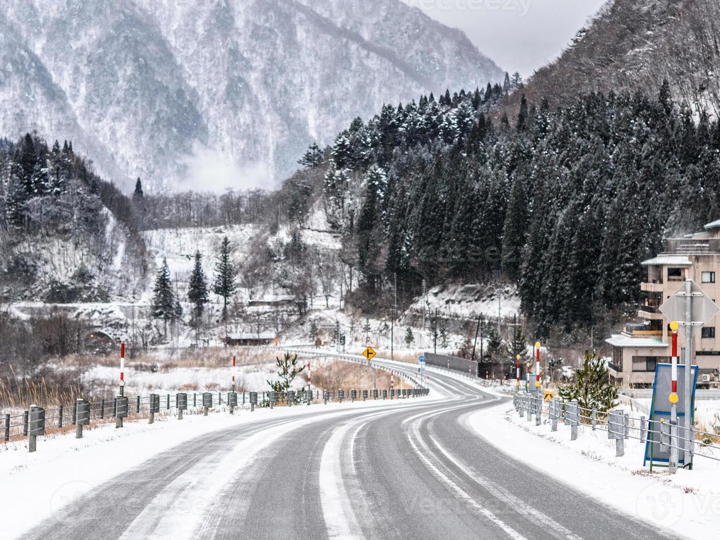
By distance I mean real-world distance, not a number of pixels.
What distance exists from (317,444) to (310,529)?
31.9ft

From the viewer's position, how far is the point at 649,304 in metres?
68.8

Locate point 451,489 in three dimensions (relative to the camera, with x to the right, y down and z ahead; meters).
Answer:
(1.37, 3.28, 11.18)

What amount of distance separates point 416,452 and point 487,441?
12.2 feet

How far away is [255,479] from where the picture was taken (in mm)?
11955

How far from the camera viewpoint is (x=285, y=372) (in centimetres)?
4736

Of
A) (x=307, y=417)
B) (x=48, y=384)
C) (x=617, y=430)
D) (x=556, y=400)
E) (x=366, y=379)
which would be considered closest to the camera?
(x=617, y=430)

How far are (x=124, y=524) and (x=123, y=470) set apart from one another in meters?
5.15

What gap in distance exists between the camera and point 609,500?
1068 cm

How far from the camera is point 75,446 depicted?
674 inches

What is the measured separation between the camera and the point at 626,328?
66.4 meters

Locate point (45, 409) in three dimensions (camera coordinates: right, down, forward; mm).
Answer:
(-7727, 3431, 18000)

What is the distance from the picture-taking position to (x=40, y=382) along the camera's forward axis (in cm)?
6241

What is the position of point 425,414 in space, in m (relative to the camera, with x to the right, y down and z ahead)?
(2.88, 6.42, 33.25)

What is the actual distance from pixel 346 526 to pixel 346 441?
34.0 feet

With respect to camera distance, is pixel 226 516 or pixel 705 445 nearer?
pixel 226 516

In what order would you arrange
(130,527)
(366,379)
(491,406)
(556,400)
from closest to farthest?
(130,527)
(556,400)
(491,406)
(366,379)

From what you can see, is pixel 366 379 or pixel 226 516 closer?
pixel 226 516

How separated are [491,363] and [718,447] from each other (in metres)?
67.8

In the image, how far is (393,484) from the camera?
11.6 meters

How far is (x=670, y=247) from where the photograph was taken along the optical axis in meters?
69.1

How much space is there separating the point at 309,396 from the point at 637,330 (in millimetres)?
33506
